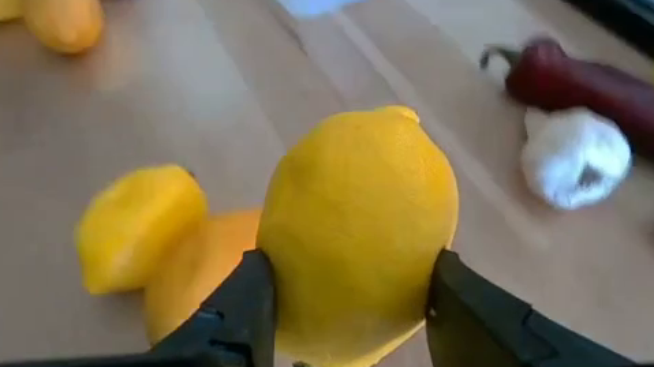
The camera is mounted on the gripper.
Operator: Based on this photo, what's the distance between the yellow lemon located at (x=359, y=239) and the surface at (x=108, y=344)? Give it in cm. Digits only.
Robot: 16.9
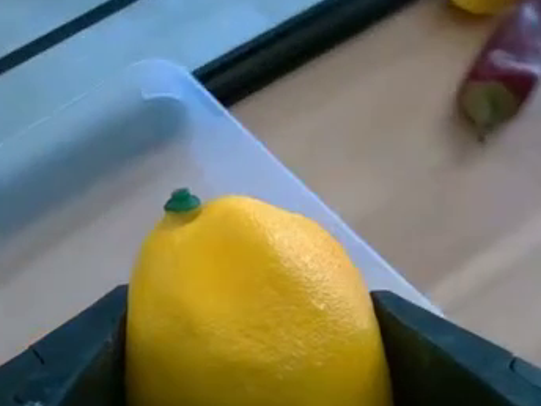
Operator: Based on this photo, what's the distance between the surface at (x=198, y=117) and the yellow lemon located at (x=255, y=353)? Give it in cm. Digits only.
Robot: 19.8
